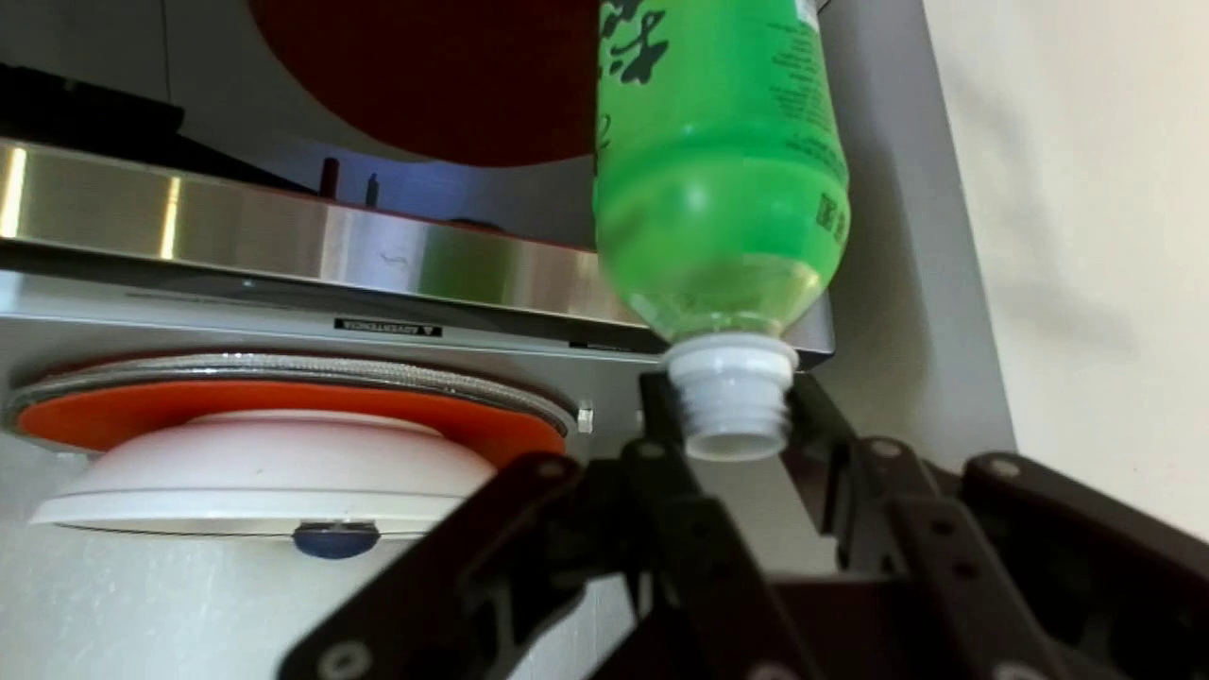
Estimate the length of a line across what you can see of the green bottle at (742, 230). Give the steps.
Real size ≈ 6.1 cm
Edge pixels: (595, 230), (848, 230)
Apparent size = 848 - 595 = 253 px
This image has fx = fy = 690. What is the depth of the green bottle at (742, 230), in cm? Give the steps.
Distance from the camera = focal length × real size / apparent size = 690 × 6.1 / 253 = 16.6 cm
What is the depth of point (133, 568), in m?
0.736
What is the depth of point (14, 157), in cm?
26.0
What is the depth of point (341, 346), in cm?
36.5
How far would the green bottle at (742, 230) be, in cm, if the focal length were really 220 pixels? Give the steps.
Distance from the camera = focal length × real size / apparent size = 220 × 6.1 / 253 = 5.3 cm
